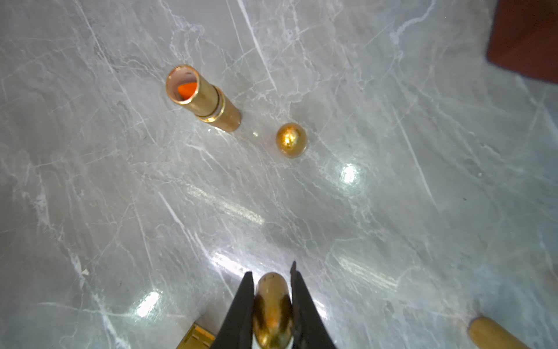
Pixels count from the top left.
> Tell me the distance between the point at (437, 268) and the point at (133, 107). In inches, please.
9.5
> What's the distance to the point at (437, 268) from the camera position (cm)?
12.4
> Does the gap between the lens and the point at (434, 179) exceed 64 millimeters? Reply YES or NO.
YES
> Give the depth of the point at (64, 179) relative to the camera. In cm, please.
16.3
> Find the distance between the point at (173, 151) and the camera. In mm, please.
149
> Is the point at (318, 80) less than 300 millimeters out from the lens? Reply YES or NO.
YES
